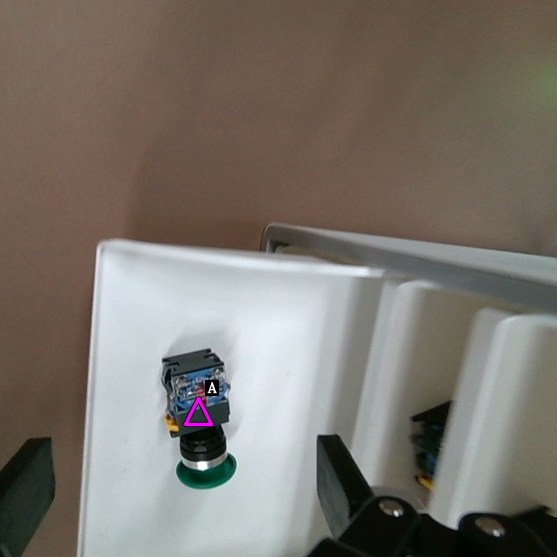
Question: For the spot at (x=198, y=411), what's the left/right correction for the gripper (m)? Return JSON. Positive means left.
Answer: {"left_m": -0.002}

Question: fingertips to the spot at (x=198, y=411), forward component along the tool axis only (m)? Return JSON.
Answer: {"answer_m": 0.094}

